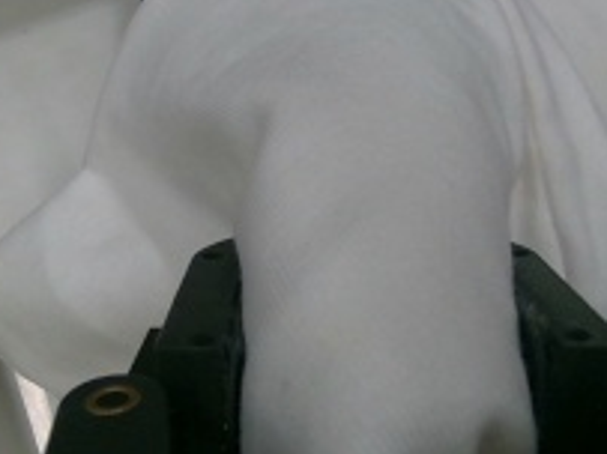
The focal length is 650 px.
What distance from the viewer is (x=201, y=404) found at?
0.228 feet

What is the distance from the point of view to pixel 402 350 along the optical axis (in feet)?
0.213

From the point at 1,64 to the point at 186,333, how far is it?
15.8 cm

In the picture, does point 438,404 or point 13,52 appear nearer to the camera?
point 438,404

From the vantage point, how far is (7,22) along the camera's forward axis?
0.197 m

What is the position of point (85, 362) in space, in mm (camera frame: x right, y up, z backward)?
(-41, -26, -122)

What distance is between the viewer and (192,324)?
75 mm

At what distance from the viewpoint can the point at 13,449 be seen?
14.7 centimetres

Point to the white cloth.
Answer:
[372,183]

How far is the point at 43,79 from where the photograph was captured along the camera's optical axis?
19.4 centimetres

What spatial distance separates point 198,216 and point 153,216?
0.44 inches

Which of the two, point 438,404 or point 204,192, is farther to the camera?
point 204,192

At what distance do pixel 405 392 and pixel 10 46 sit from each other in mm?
183

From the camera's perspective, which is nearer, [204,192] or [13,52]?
[204,192]

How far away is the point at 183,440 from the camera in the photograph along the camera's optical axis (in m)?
0.070

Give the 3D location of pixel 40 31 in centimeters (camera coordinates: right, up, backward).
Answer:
(-8.1, 6.1, -20.2)

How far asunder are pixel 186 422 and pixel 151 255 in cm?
5.1

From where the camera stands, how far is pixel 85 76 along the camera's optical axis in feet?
0.640
